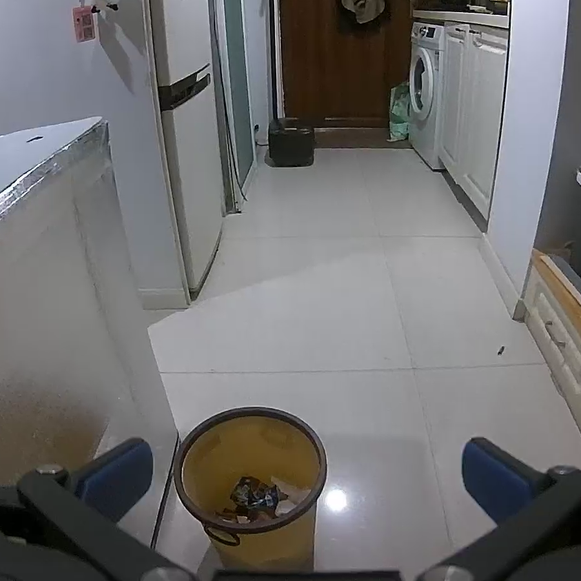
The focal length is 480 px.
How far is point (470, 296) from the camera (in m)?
1.560
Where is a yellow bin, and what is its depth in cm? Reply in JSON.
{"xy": [263, 445], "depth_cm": 87.0}
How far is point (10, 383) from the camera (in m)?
0.434
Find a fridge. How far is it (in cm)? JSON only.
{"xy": [180, 16], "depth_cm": 114.7}
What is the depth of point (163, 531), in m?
0.902
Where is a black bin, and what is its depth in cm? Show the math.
Position in the image: (292, 142)
Edge pixels: (268, 142), (314, 142)
Apparent span = 314 - 268 = 46 px
Actual span ≈ 25.4 cm
Distance from the camera = focal length × actual span / apparent span = 480 × 25.4 / 46 = 265.0 cm
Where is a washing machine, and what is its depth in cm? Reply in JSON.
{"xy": [428, 37], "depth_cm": 228.6}
